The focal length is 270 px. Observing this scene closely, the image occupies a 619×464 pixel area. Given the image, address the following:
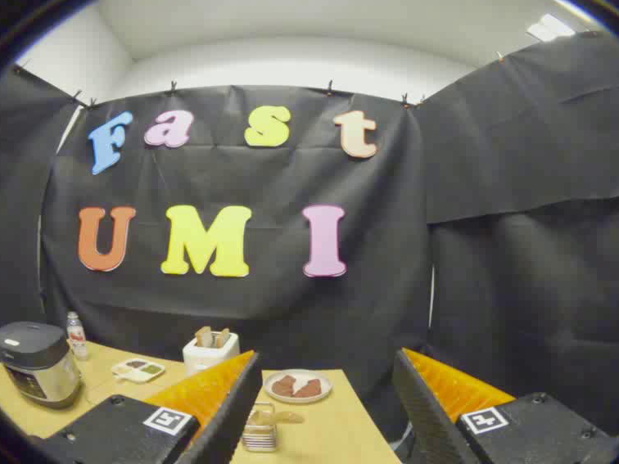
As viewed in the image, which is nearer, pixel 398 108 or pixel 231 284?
pixel 231 284

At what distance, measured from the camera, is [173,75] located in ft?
3.670

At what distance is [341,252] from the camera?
1029 mm

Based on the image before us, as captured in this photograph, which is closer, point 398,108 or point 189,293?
point 189,293

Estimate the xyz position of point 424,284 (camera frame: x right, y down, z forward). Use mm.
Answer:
(466, 236, 993)

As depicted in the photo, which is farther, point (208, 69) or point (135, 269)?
point (208, 69)

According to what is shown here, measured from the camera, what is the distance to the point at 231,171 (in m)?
1.057

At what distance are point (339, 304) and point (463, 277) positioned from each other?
48.6 cm

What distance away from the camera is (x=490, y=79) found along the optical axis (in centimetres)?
64.0

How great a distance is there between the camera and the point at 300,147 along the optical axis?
1.133 meters

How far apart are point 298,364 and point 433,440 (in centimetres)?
99.8

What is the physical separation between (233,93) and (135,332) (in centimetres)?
131.5

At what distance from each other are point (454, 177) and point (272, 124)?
0.819 m

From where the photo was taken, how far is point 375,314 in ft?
3.204

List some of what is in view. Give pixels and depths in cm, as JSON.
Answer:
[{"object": "chopstick holder", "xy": [260, 430], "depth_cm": 35.0}]

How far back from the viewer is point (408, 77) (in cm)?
140.1

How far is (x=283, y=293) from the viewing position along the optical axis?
3.187ft

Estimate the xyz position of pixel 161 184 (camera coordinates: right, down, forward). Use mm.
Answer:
(-634, -242, 1003)
